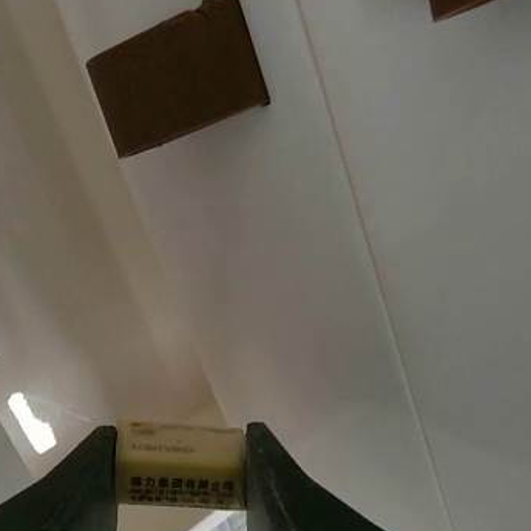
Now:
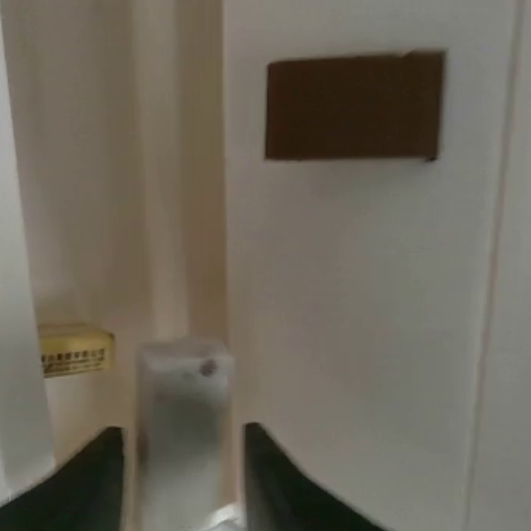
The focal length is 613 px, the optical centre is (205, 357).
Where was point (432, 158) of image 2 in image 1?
[267, 100]
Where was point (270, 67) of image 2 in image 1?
[88, 65]
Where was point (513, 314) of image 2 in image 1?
[389, 237]
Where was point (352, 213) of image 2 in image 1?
[228, 178]
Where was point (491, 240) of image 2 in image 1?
[343, 167]
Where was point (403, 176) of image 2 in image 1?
[251, 128]
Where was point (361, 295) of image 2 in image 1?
[266, 256]
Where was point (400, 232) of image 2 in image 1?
[270, 184]
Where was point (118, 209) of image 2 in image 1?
[75, 229]
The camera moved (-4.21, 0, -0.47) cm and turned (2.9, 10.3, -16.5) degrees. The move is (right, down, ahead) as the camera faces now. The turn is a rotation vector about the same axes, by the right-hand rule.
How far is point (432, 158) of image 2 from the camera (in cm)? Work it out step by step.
In image 1: (267, 100)
Lens distortion: small
Without the rotation = (267, 100) rotated by (-2.9, -10.3, 16.5) degrees = (222, 150)
Shift in x = 222 - 432 = -210 px
Pixels from centre = 222 - 205 = 17 px
Depth = (focal length * move right - pixels from centre * move ahead) / shift = (613 * (-4.21) - 17 * (-0.47)) / (-210) = (-2580.73 - (-7.99)) / (-210) = -2572.74 / (-210) = 12.3 cm
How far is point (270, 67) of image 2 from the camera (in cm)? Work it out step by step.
In image 1: (88, 65)
Lens distortion: small
Without the rotation = (88, 65) rotated by (-2.9, -10.3, 16.5) degrees = (61, 54)
Shift in x = 61 - 270 = -209 px
Pixels from centre = 61 - 205 = -144 px
Depth = (focal length * move right - pixels from centre * move ahead) / shift = (613 * (-4.21) - (-144) * (-0.47)) / (-209) = (-2580.73 - 67.68) / (-209) = -2648.41 / (-209) = 12.7 cm
